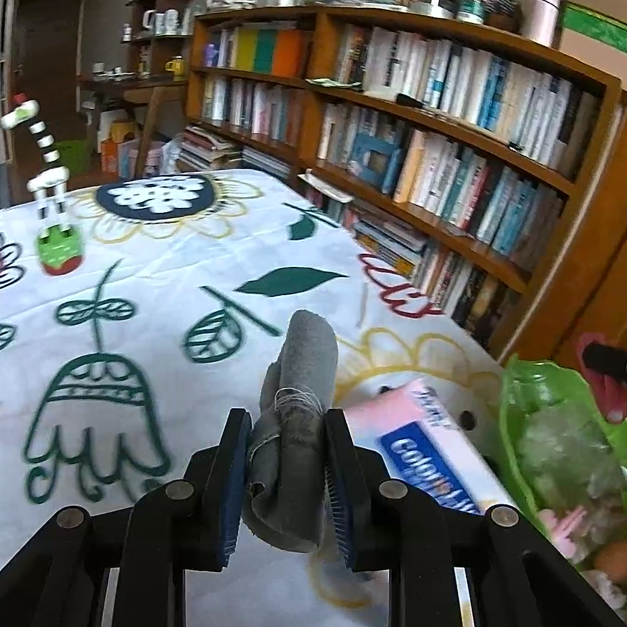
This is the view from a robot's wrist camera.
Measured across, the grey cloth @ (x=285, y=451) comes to 0.9 inches.
